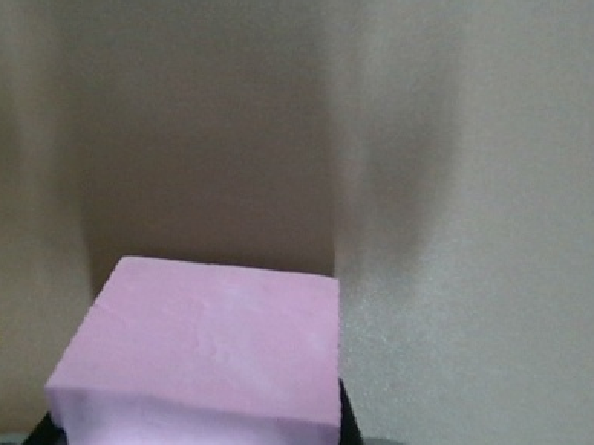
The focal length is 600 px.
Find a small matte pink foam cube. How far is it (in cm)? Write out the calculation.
Pixel: (195, 384)
Edge pixels: (51, 409), (339, 409)
Span in the image = 339 - 51 = 288 px
Actual span ≈ 5.8 cm
Depth = focal length · actual span / span in the image = 600 · 5.8 / 288 = 12.1 cm
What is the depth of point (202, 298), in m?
0.15
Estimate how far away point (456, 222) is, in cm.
16.6
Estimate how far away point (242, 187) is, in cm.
16.9
